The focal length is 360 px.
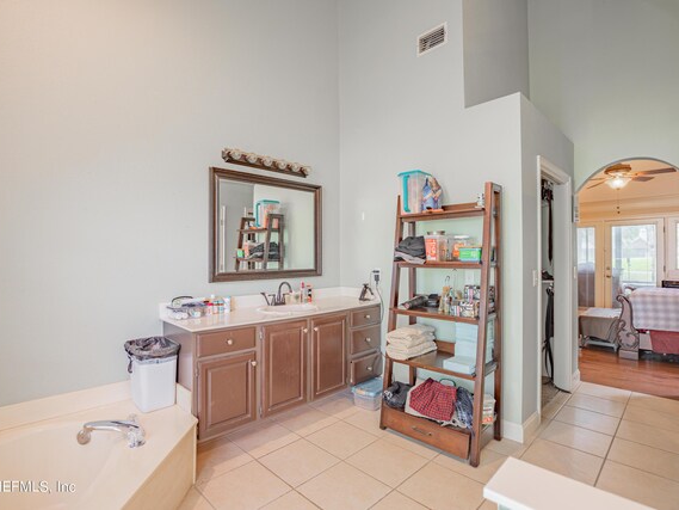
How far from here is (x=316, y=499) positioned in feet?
6.68

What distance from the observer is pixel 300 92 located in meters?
3.74

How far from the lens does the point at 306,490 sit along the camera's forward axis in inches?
83.3

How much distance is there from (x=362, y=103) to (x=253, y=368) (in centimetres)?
294

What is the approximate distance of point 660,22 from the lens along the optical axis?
3.75 meters

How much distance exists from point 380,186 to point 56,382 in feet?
10.2

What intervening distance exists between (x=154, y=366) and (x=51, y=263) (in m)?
0.93

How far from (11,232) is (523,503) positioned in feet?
9.30

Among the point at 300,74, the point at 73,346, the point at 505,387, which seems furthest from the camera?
the point at 300,74

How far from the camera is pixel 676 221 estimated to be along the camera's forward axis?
7429mm

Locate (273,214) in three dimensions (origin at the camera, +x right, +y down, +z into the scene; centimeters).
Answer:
(-64, -40, 347)

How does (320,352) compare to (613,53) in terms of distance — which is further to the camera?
(613,53)

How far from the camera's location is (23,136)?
2.16 metres

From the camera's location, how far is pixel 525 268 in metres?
2.79

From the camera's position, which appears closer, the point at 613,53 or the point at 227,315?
the point at 227,315

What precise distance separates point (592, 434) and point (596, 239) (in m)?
6.93

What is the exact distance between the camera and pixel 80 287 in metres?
2.35

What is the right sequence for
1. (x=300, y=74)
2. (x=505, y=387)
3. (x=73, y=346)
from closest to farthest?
(x=73, y=346) → (x=505, y=387) → (x=300, y=74)

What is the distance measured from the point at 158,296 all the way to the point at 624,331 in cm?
573

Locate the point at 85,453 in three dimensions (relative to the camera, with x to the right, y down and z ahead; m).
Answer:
(-1.47, 1.14, 2.01)

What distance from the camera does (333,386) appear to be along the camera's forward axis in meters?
3.21

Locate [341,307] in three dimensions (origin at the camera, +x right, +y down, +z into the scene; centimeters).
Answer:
(2, 48, 332)

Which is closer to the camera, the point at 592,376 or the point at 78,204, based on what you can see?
the point at 78,204
